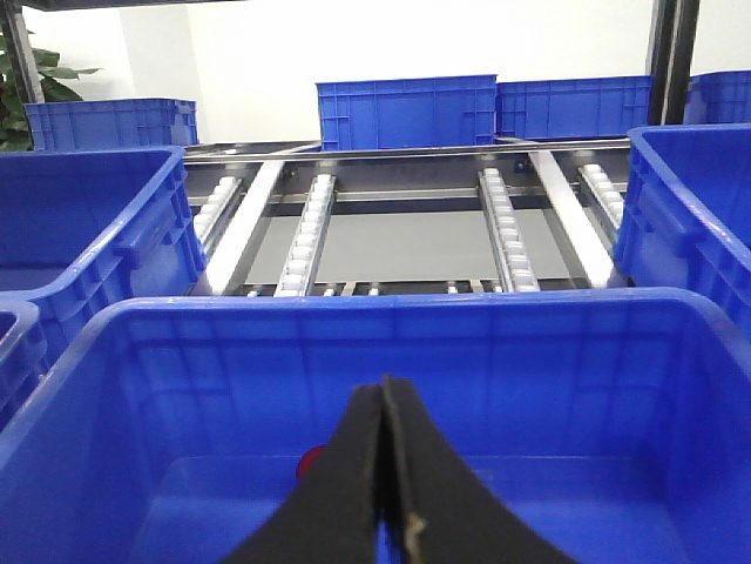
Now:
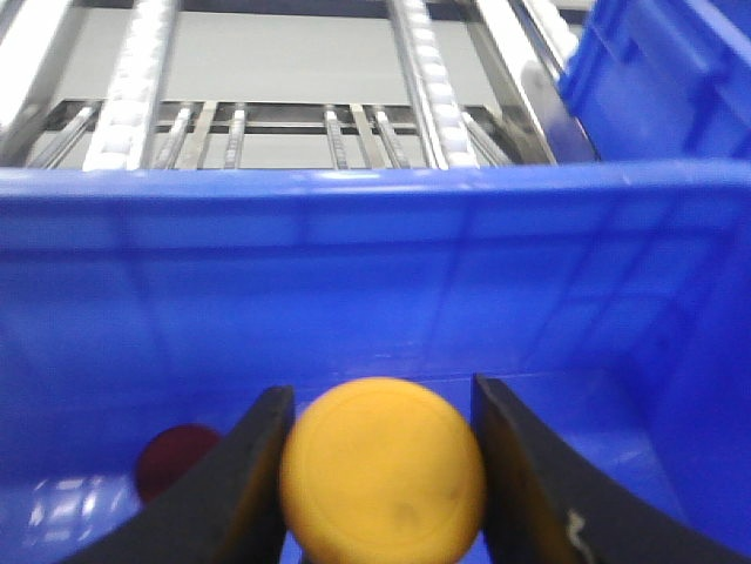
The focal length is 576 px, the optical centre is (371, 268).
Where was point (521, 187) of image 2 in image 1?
[523, 303]
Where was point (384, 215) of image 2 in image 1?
[441, 320]
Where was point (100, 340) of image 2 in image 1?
[277, 401]
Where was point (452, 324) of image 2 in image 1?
[499, 404]
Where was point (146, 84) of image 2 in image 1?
[305, 263]
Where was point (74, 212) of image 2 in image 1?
[277, 316]
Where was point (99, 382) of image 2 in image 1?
[272, 435]
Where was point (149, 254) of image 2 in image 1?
[311, 342]
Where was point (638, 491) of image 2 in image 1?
[653, 542]
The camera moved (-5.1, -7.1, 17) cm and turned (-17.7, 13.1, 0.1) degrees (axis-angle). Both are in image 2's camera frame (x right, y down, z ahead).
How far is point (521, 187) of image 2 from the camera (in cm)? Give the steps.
Match in image 1: (523, 303)
Lens distortion: small
With the camera's turn undone = (523, 303) rotated by (17.7, -13.1, -0.1) degrees = (389, 123)
Parallax in x = 389 - 521 = -132 px
Pixels from centre = 389 - 371 = 18 px
Depth = (focal length * move right - pixels from centre * move ahead) / parallax = (576 * (-5.1) - 18 * 17) / (-132) = (-2937.6 - 306) / (-132) = -3243.6 / (-132) = 24.6 cm
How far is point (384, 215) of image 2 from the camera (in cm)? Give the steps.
Match in image 1: (441, 320)
Lens distortion: small
With the camera's turn undone = (441, 320) rotated by (17.7, -13.1, -0.1) degrees = (308, 139)
Parallax in x = 308 - 384 = -76 px
Pixels from centre = 308 - 371 = -63 px
Depth = (focal length * move right - pixels from centre * move ahead) / parallax = (576 * (-5.1) - (-63) * 17) / (-76) = (-2937.6 - (-1071)) / (-76) = -1866.6 / (-76) = 24.6 cm
